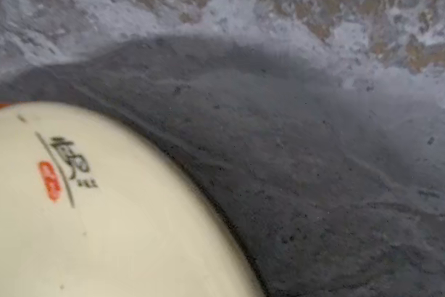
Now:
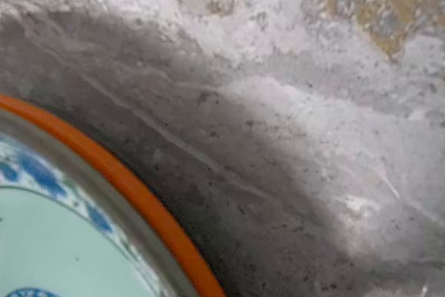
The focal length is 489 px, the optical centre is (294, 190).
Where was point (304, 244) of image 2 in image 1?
[265, 204]
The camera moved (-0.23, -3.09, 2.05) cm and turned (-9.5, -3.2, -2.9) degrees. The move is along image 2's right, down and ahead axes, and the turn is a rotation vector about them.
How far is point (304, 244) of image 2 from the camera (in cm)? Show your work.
In image 1: (265, 204)
Lens distortion: small
With the camera's turn undone = (265, 204) rotated by (9.5, 3.2, 2.9) degrees = (294, 122)
Shift in y = 122 - 244 = -122 px
Pixels from centre = 122 - 190 = -68 px
Depth = (focal length · move down - pixels from centre · move ahead) / shift = (489 · (-3.09) - (-68) · 2.05) / (-122) = (-1511.01 - (-139.4)) / (-122) = -1371.61 / (-122) = 11.2 cm
